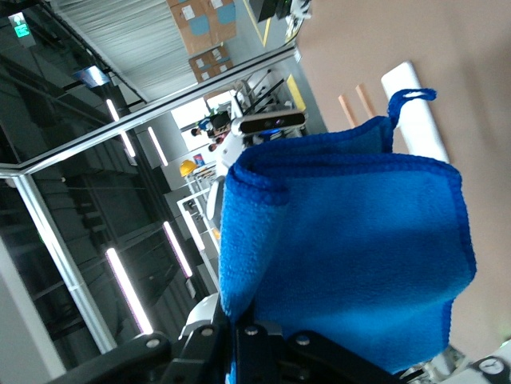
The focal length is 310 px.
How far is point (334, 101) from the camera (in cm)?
110.6
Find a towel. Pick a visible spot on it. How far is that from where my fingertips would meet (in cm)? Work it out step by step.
Where the fingertips would meet: at (237, 306), depth: about 16.4 cm
Towel: at (350, 249), depth: about 15.3 cm
Forward = object depth - fingertip depth = 15.3 - 16.4 = -1.1 cm
Right of the fingertips: about 5.7 cm
Down from the fingertips: about -3.2 cm
Straight-line distance = sqrt(forward^2 + right^2 + down^2) = sqrt((-1.1)^2 + 5.7^2 + (-3.2)^2) = 6.6 cm
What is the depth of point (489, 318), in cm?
76.7
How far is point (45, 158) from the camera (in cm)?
120.5
